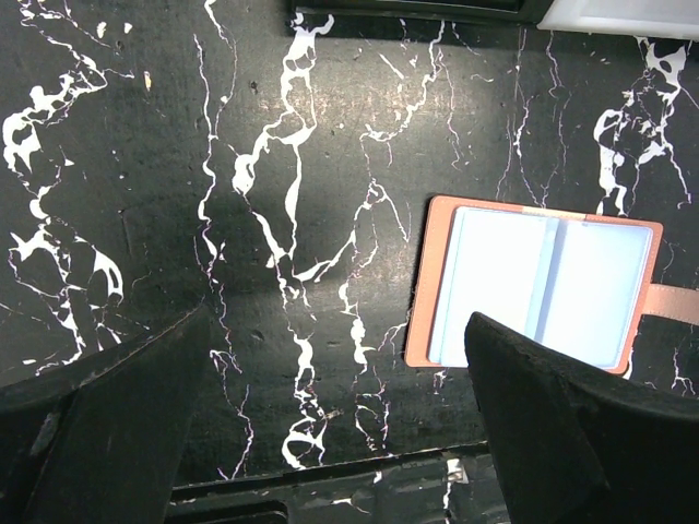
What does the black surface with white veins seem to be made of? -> It looks like black marble or a marble-patterned material.
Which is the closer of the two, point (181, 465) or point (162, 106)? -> point (162, 106)
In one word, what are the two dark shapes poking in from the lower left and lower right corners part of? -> Gripper
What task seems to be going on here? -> Possibly handling a card holder
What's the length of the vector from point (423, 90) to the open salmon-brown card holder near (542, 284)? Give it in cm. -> ~14 cm
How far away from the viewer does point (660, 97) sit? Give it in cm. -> ~26 cm
